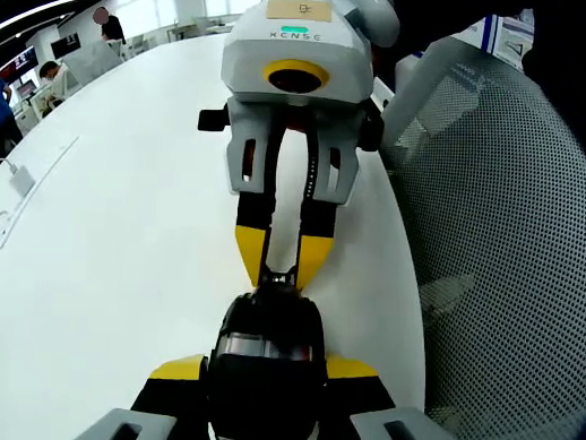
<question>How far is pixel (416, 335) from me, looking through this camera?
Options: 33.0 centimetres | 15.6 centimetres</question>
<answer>15.6 centimetres</answer>
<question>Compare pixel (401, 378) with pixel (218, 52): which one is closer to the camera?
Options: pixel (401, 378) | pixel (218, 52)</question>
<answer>pixel (401, 378)</answer>
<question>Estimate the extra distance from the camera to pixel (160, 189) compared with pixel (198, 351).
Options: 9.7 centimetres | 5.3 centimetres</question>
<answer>9.7 centimetres</answer>
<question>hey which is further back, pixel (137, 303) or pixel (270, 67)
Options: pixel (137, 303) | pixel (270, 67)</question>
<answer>pixel (137, 303)</answer>
